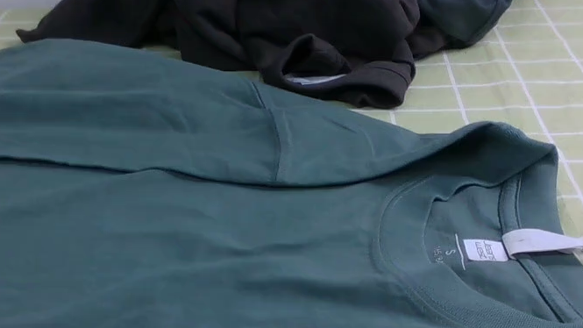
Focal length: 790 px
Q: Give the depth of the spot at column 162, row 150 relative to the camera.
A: 465 millimeters
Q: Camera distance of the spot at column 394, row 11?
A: 552 millimeters
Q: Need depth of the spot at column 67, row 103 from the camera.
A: 490 millimeters
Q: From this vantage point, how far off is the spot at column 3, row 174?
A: 451 millimeters
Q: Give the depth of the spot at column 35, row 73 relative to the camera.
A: 514 millimeters
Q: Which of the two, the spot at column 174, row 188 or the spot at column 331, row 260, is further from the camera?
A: the spot at column 174, row 188
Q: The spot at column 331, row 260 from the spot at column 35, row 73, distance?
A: 250 millimeters
